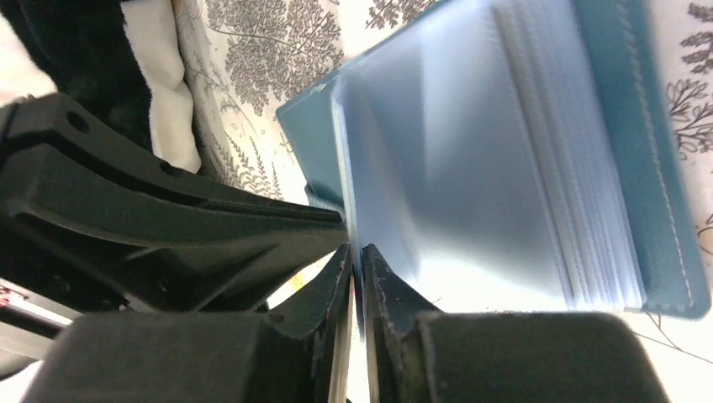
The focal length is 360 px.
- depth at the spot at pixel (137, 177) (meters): 0.120
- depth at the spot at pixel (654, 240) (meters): 0.096
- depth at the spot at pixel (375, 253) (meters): 0.127
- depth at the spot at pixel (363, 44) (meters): 0.146
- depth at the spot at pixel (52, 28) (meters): 0.190
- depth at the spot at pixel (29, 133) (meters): 0.102
